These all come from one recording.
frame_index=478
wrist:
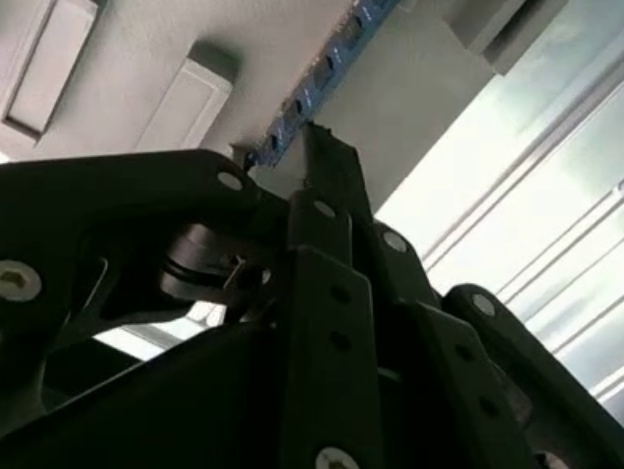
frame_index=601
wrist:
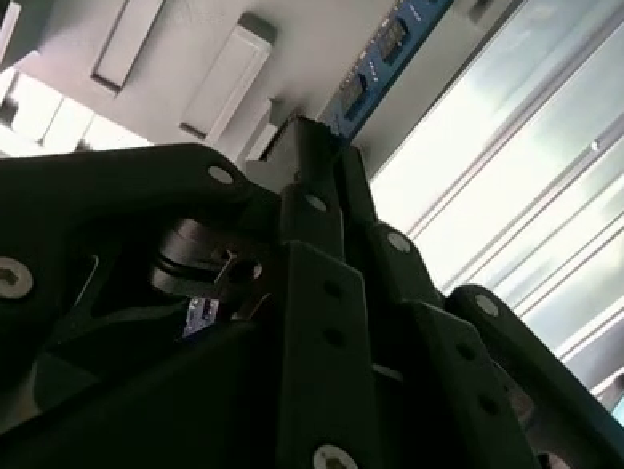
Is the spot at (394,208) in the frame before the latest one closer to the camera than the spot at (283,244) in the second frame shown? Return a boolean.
False
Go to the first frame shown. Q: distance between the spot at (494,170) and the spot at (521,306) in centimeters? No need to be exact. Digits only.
7
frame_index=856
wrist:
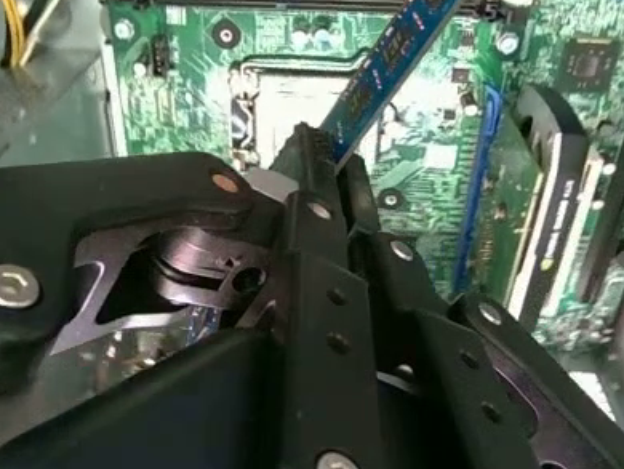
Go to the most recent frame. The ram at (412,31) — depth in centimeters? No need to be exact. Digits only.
15
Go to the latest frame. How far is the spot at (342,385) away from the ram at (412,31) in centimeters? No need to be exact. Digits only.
10
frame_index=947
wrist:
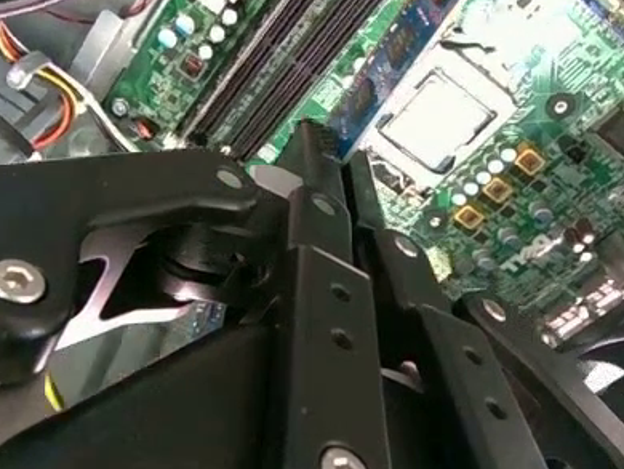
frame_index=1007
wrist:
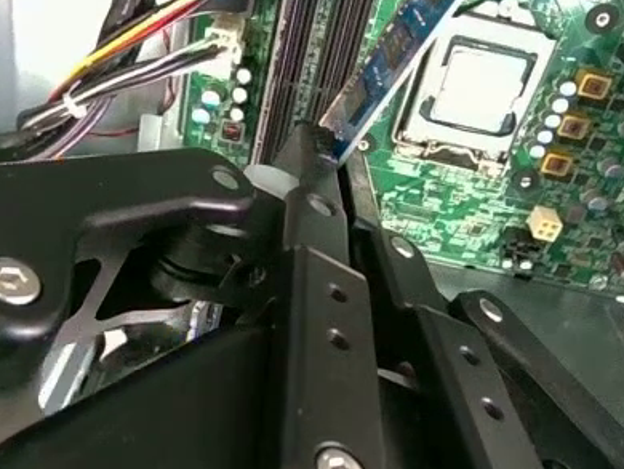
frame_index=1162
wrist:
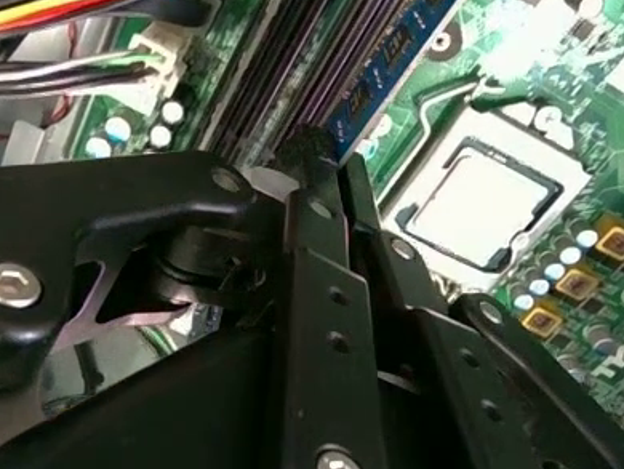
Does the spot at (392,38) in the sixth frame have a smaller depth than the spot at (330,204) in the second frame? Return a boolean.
False
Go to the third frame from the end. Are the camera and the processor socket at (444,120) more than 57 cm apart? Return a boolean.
False
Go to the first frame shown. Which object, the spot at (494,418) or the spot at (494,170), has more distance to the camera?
spot at (494,170)
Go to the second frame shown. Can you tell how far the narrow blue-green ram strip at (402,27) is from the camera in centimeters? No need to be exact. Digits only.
16
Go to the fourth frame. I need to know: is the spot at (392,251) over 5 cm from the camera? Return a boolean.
True
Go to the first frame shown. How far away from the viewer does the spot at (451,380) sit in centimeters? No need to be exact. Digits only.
9
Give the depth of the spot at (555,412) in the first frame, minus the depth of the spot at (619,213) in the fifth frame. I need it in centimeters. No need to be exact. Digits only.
-19
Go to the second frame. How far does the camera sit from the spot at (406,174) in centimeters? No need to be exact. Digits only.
30
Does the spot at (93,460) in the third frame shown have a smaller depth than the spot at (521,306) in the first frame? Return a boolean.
True
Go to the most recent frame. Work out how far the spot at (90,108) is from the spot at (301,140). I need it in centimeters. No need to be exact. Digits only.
7
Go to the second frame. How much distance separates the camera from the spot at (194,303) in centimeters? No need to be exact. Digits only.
11
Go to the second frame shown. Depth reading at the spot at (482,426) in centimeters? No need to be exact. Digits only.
8
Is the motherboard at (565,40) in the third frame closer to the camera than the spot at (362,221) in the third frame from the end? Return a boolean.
False
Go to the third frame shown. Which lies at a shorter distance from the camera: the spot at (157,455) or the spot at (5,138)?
spot at (157,455)
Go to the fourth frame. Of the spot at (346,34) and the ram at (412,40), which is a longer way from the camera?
spot at (346,34)
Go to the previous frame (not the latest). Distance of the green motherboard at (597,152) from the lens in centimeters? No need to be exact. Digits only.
28
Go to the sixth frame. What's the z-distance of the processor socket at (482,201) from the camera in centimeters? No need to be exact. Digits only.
20
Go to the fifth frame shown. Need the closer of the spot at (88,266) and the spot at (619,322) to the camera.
spot at (88,266)
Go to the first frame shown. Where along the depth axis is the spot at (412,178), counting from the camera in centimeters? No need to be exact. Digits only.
24
